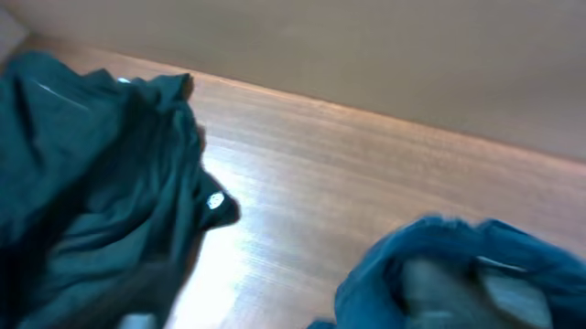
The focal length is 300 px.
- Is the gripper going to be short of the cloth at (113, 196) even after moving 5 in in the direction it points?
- yes
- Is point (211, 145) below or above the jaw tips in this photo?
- Point (211, 145) appears above the jaw tips in the photo.
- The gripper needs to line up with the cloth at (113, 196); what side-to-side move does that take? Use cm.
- 20 cm left, more or less.
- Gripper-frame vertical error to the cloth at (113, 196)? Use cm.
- Go 10 cm down.
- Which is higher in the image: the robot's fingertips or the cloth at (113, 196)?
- In the image, the cloth at (113, 196) appears higher than the robot's fingertips.
